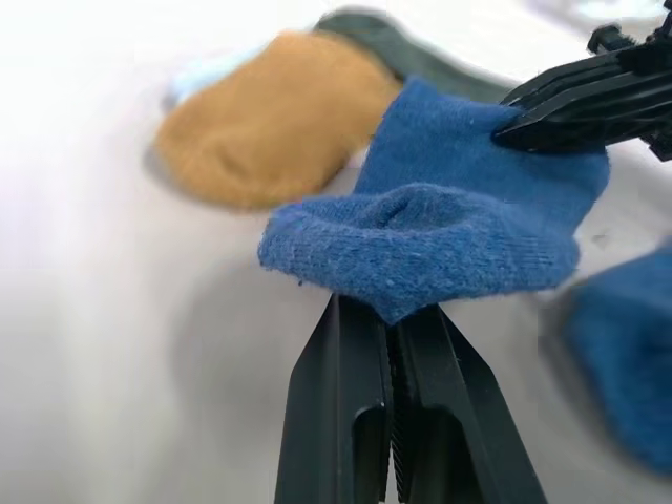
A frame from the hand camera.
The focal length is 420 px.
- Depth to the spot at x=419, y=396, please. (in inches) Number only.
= 2.4
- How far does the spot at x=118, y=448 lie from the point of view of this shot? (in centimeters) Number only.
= 11.0
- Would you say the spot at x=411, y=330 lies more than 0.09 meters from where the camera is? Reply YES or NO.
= NO
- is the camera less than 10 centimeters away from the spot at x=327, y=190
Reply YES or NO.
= NO
